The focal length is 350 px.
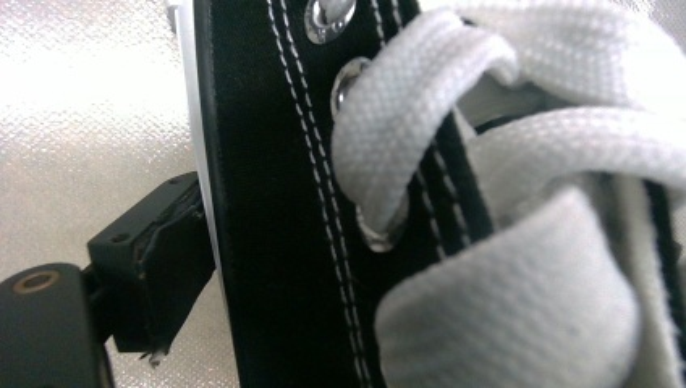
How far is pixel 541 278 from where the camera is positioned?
0.148 feet

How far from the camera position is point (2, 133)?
0.236 m

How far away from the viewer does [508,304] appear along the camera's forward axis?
4.5 centimetres

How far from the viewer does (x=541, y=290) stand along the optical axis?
0.148 feet

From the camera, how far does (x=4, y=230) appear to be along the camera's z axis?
24.0 cm
